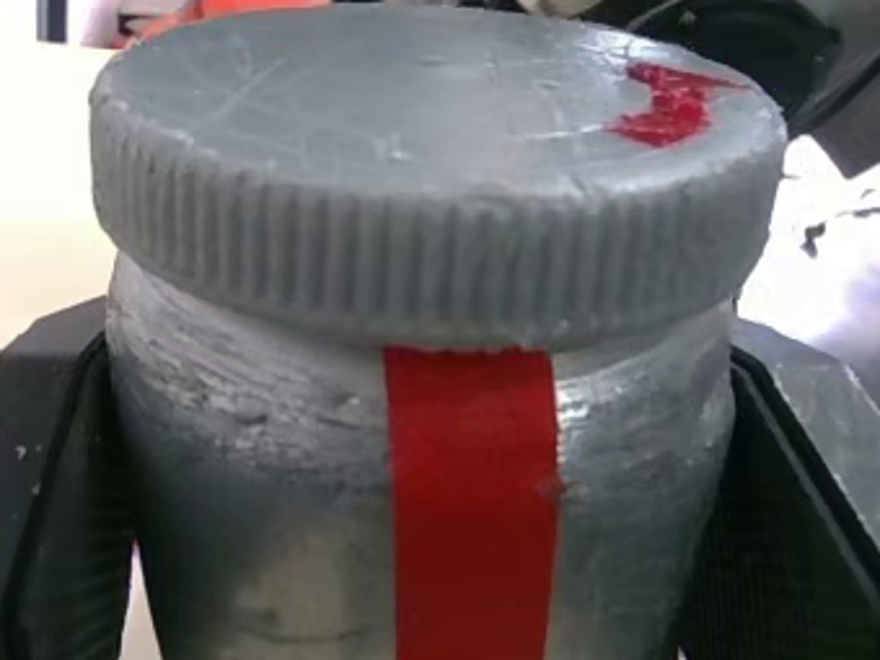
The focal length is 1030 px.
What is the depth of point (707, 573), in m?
0.08
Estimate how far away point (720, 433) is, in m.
0.07
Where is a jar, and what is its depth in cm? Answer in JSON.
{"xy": [420, 591], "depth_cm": 6.5}
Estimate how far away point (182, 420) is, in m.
0.07
